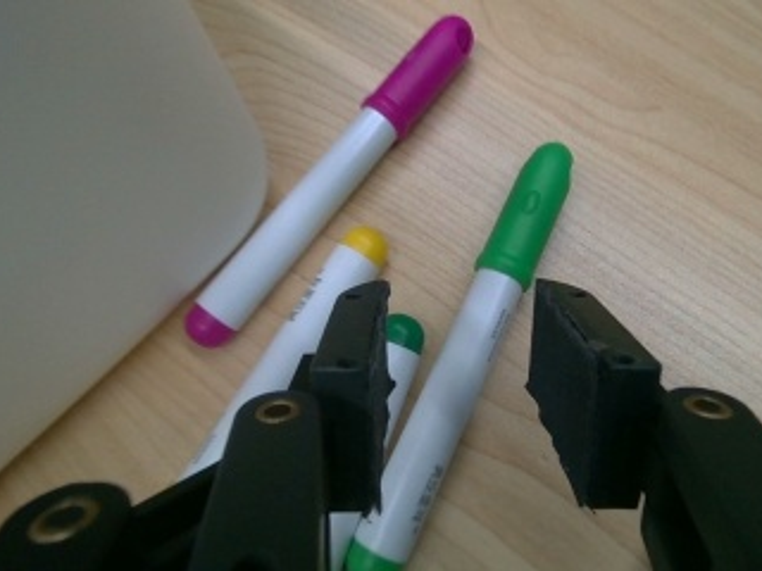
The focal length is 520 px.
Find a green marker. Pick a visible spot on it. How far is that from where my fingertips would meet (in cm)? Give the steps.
Where the fingertips would meet: at (457, 315), depth ≈ 11.2 cm
Green marker: at (472, 346), depth ≈ 14.3 cm
Ahead = object depth - fingertip depth = 14.3 - 11.2 = 3.1 cm
Right of the fingertips ≈ 0.7 cm
Down from the fingertips ≈ 1.0 cm
Distance = sqrt(ahead^2 + right^2 + down^2) = sqrt(3.1^2 + 0.7^2 + 1.0^2) = 3.3 cm
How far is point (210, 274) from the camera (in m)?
0.164
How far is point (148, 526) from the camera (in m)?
0.061
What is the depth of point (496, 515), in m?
0.142
